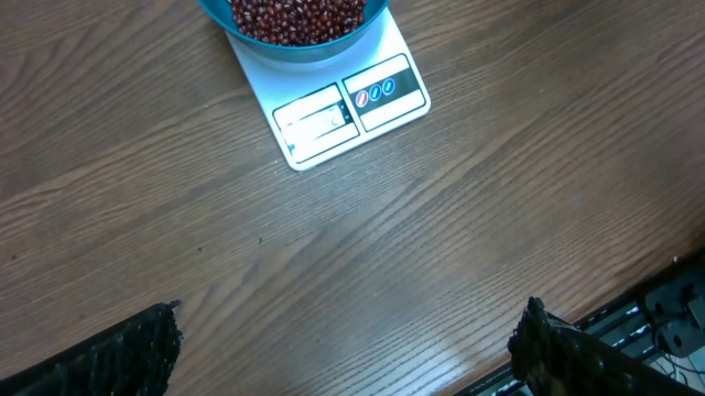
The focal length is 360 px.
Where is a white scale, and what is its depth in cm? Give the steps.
Location: (336, 100)
Endpoints: (261, 105), (402, 39)
Size in pixels = sqrt((402 - 261)**2 + (105 - 39)**2) = 156 px
Actual size ~ 15.1 cm
Depth = focal length * actual size / size in pixels = 360 * 15.1 / 156 = 34.8 cm
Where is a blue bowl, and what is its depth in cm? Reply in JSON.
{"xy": [306, 54], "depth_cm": 28.0}
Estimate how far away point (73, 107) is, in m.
0.34
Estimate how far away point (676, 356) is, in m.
0.33
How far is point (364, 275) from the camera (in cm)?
35.0
